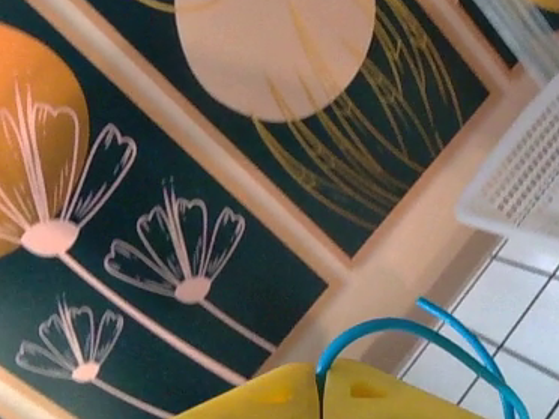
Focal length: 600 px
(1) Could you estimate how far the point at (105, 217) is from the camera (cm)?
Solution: 67.2 centimeters.
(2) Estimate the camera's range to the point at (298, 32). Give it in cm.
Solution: 71.5 centimeters.
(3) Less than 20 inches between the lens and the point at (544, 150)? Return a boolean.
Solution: False
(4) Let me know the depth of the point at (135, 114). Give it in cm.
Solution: 66.6 centimeters.
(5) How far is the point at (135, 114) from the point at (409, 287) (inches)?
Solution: 16.7 inches.
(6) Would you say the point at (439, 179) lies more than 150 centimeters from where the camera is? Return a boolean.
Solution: False
